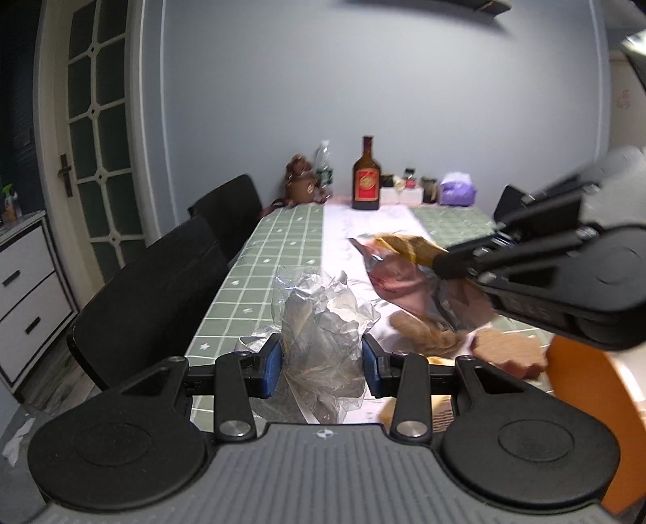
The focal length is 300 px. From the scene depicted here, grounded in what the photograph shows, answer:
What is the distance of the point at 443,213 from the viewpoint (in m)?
1.00

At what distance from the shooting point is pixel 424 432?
5.8 cm

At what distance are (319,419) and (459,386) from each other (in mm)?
75

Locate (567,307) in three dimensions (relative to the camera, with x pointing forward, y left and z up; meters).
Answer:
(0.071, -0.076, -0.012)

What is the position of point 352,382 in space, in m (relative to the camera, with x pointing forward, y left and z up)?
(0.129, -0.013, -0.051)

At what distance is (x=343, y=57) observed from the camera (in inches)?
35.67

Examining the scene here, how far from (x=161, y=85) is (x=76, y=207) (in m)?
0.93

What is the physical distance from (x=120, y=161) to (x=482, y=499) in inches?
64.47

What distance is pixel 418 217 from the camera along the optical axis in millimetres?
951

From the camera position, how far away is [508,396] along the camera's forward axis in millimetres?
64

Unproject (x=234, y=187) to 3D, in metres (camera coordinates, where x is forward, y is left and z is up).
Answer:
(0.884, 0.277, 0.251)

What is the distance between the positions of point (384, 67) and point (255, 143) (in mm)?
571

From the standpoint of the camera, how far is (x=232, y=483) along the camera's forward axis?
0.04 meters

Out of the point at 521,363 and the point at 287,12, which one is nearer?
the point at 521,363

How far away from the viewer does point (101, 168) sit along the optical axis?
1.18 metres

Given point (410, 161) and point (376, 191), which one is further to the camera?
point (410, 161)

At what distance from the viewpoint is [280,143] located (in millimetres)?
1065

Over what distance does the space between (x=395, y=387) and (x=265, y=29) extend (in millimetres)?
1221

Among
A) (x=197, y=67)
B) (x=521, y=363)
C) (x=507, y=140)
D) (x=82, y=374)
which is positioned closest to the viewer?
(x=521, y=363)

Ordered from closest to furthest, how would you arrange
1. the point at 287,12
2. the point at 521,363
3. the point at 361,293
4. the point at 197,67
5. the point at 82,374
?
the point at 521,363 → the point at 361,293 → the point at 287,12 → the point at 197,67 → the point at 82,374

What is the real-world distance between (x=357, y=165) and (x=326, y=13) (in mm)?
627

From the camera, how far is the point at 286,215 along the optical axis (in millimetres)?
959

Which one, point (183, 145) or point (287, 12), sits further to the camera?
point (183, 145)
